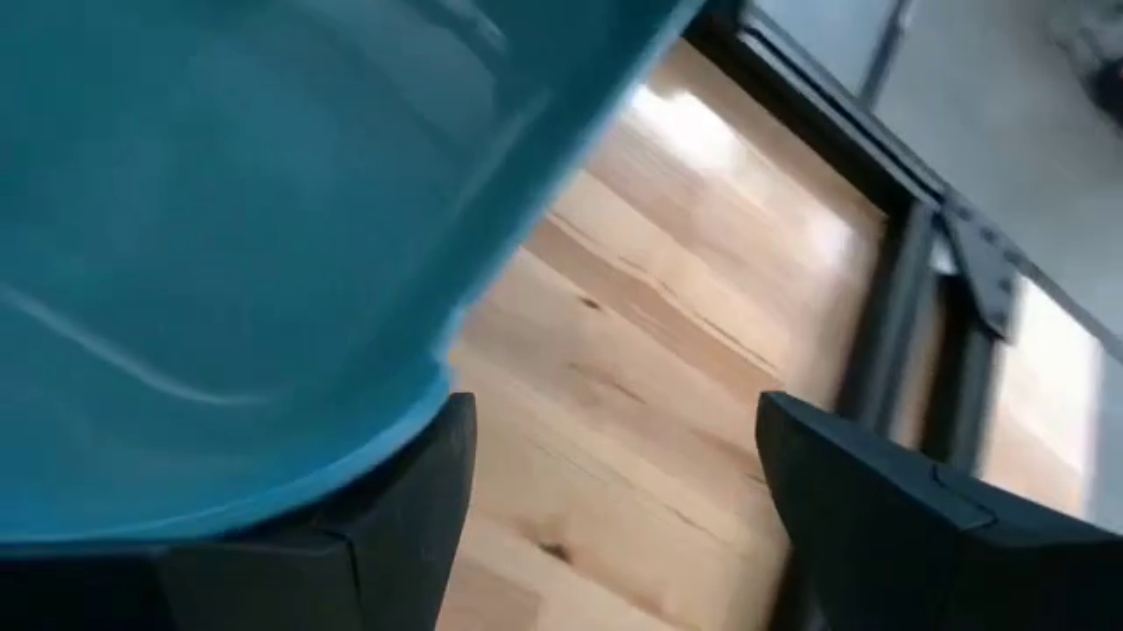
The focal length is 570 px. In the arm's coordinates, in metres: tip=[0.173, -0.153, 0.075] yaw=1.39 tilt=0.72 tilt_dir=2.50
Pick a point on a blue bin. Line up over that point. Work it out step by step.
Blue bin: pixel (290, 160)
Spot straight below the gripper: (502, 437)
Error right in the picture ≈ -0.074 m
Error up in the picture ≈ 0.079 m
Picture right, in the arm's axes = (cos(yaw), sin(yaw)) = (cos(1.39), sin(1.39)) = (0.180, 0.984)
Picture up, in the arm's axes = (-sin(yaw), cos(yaw)) = (-0.984, 0.180)
Move = error right × picture right + error up × picture up = -0.074 × (0.180, 0.984) + 0.079 × (-0.984, 0.180) = (-0.091, -0.059) m
Target = tip + move = (0.173, -0.153) + (-0.091, -0.059) = (0.082, -0.212) m
Length of the move = √((-0.091)² + (-0.059)²) = 0.108 m
Lined up before moving (within 0.02 m)? 0.108 ≥ 0.02, so no
